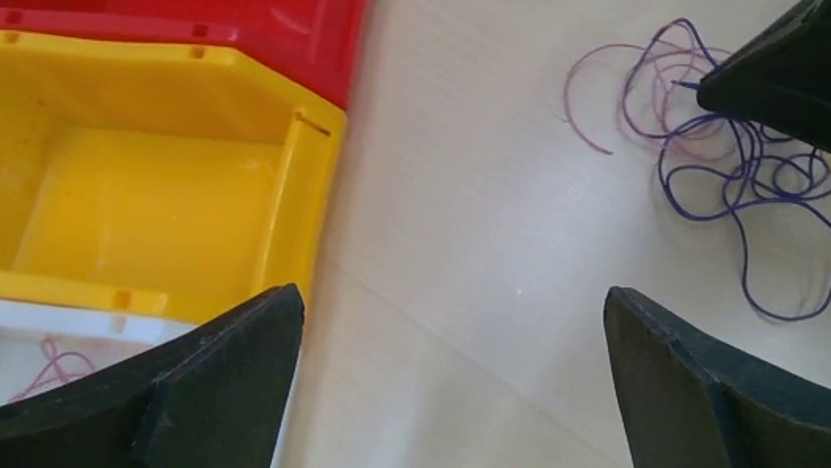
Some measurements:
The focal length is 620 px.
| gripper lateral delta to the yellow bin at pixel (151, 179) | 7 in left |
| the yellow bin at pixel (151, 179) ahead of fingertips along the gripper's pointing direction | 6 in |
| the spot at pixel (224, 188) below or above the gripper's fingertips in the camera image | above |
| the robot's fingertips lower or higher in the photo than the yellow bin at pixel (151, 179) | lower |
